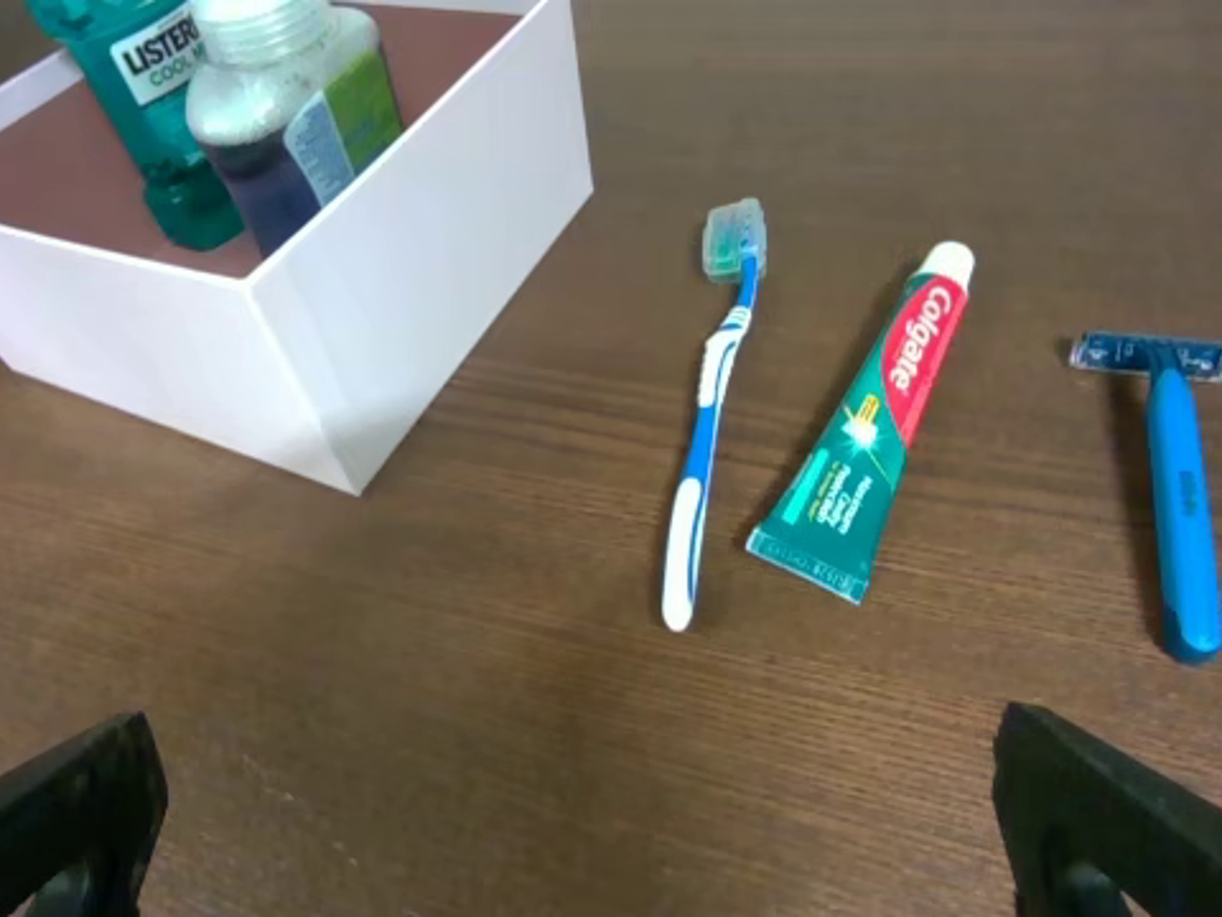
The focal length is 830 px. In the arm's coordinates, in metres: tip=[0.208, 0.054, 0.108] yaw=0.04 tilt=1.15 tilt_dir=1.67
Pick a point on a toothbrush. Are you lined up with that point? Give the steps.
Toothbrush: at (737, 233)
Spot straight below the gripper: below the image
Gap right in the image ≈ 0.057 m
Gap up in the image ≈ 0.245 m
Image right, in the arm's axes = (cos(yaw), sin(yaw)) = (cos(0.04), sin(0.04)) = (0.999, 0.040)
Image up, in the arm's axes = (-sin(yaw), cos(yaw)) = (-0.040, 0.999)
Move = gap right * image right + gap up * image up = 0.057 * (0.999, 0.040) + 0.245 * (-0.040, 0.999) = (0.047, 0.247) m
Target = tip + move = (0.208, 0.054) + (0.047, 0.247) = (0.255, 0.301) m
Distance to move = sqrt(0.047^2 + 0.247^2) = 0.251 m
Lined up (within 0.02 m)? 0.251 >= 0.02, so no
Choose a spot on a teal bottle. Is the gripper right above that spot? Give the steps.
Teal bottle: at (133, 39)
Spot straight below the gripper: below the image
Gap right in the image ≈ -0.172 m
Gap up in the image ≈ 0.299 m
Image right, in the arm's axes = (cos(yaw), sin(yaw)) = (cos(0.04), sin(0.04)) = (0.999, 0.040)
Image up, in the arm's axes = (-sin(yaw), cos(yaw)) = (-0.040, 0.999)
Move = gap right * image right + gap up * image up = -0.172 * (0.999, 0.040) + 0.299 * (-0.040, 0.999) = (-0.184, 0.292) m
Target = tip + move = (0.208, 0.054) + (-0.184, 0.292) = (0.024, 0.346) m
Distance to move = sqrt((-0.184)^2 + 0.292^2) = 0.345 m
Lined up (within 0.02 m)? 0.345 >= 0.02, so no
